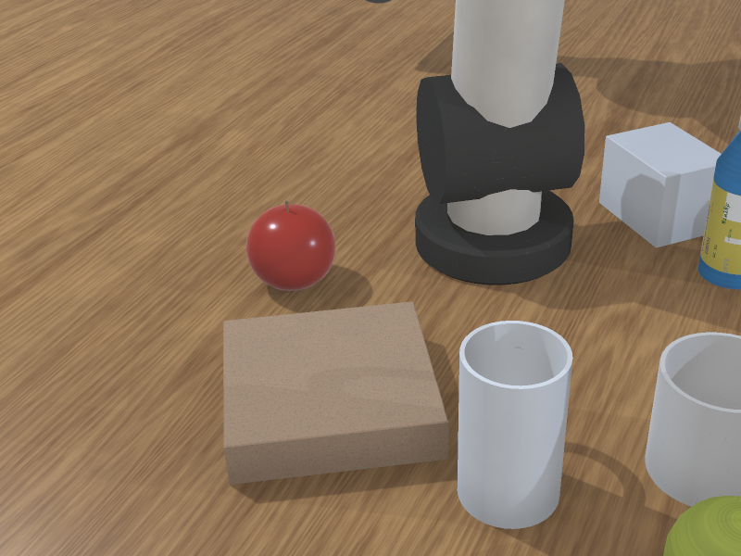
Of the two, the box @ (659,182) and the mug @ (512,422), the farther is the box.
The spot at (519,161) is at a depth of 81.6 cm.
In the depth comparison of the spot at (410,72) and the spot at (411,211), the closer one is the spot at (411,211).
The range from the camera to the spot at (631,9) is 146.7 cm.
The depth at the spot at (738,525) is 53.2 cm.
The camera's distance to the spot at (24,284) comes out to 89.3 cm.
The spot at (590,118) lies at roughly 115.1 cm from the camera.
